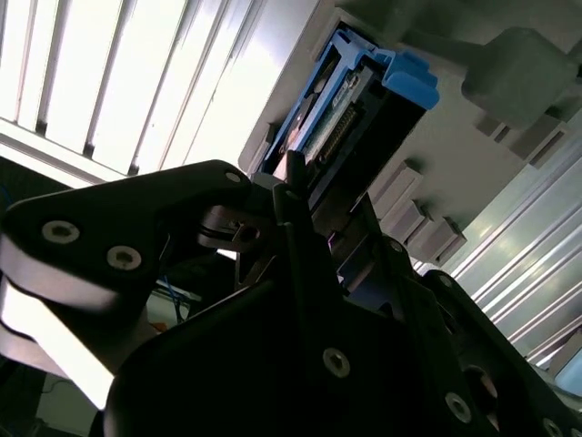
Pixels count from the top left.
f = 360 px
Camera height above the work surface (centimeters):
28.5
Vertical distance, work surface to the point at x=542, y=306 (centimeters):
0.0
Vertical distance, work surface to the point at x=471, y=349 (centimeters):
21.5
